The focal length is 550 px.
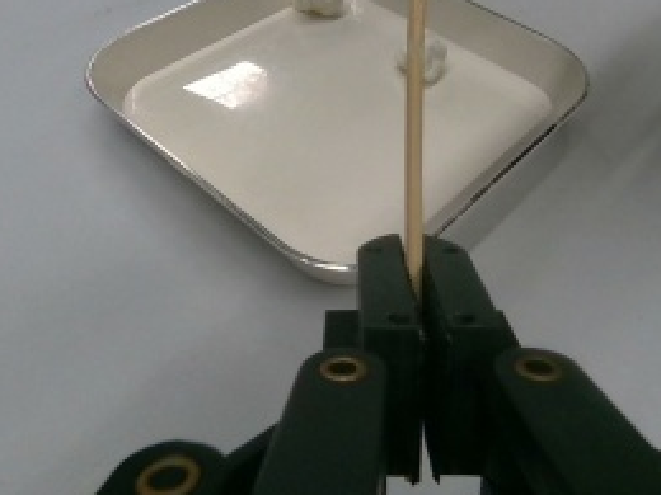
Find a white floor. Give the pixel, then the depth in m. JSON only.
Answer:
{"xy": [62, 265], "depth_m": 0.173}

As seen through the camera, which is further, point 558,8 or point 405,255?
point 558,8

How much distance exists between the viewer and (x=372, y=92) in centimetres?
22.5

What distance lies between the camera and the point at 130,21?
0.26 m

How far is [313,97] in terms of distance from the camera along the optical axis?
22.3 cm

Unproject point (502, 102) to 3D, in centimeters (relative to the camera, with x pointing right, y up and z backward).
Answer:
(7.0, 5.9, -22.2)

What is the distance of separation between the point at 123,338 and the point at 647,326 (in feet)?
0.51

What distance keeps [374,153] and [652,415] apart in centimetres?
12.1

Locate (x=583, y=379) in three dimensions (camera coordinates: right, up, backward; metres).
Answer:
(0.031, -0.016, -0.066)

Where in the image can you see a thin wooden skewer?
(415, 107)

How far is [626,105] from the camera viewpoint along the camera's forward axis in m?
0.23

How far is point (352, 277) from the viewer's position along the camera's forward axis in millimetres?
159

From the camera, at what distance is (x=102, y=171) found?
0.651ft

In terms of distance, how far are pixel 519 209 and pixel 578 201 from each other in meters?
0.02

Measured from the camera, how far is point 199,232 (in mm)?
182

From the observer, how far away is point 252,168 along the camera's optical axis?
198mm

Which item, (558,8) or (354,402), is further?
(558,8)

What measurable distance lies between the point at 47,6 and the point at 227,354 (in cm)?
20.9

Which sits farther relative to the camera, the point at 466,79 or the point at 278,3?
the point at 278,3
